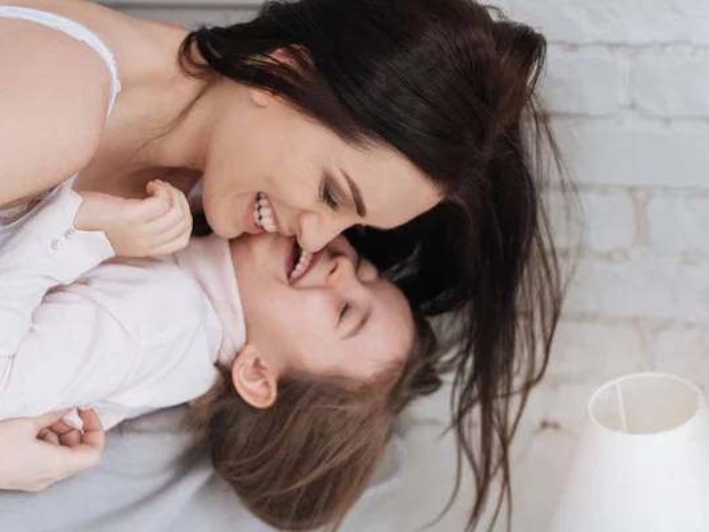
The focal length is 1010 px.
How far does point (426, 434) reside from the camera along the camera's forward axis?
1856 millimetres

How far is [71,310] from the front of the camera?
1282 mm

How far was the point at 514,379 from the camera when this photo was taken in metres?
1.74

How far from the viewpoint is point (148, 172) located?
1.47 meters

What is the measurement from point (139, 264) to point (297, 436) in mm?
352

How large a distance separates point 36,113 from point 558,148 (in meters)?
0.80

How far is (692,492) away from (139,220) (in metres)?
0.77

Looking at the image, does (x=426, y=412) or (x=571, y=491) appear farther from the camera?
(x=426, y=412)

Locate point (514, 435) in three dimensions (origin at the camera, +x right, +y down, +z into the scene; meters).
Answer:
(0.27, 0.29, 1.73)

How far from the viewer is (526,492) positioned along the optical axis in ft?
5.84

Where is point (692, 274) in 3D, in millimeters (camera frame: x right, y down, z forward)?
(530, 14, 1584)

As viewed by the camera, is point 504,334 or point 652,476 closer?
point 652,476

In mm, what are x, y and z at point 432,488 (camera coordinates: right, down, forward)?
(142, 403, 1826)

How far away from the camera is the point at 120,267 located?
4.57 feet

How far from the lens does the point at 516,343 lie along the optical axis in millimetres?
1689

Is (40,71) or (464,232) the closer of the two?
(40,71)

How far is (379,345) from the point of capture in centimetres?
153

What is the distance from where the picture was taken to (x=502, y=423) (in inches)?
64.5

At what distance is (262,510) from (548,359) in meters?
0.54

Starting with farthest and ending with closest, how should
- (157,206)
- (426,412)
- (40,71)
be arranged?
(426,412), (157,206), (40,71)

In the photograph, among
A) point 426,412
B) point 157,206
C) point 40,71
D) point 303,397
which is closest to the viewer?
point 40,71

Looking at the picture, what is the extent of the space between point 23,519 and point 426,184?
672 millimetres

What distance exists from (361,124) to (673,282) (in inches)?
25.7
